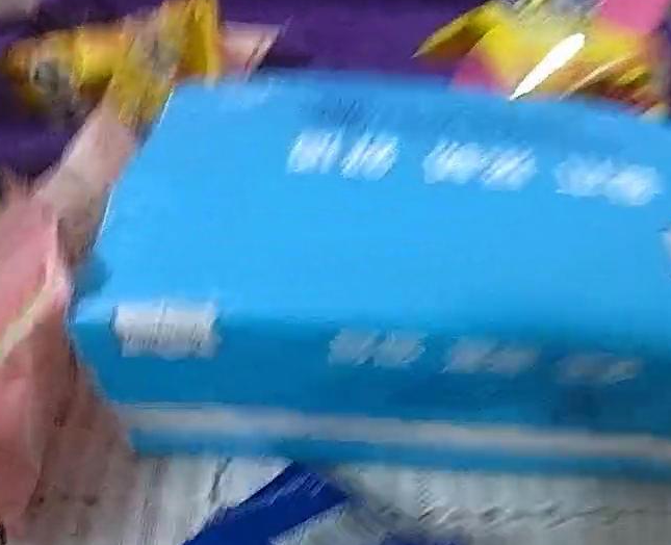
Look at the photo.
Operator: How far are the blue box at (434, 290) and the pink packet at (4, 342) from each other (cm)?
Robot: The distance is about 7.9cm.
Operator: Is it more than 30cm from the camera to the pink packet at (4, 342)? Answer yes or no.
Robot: No.
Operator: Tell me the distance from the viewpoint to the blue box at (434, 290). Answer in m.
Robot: 0.110m, roughly.
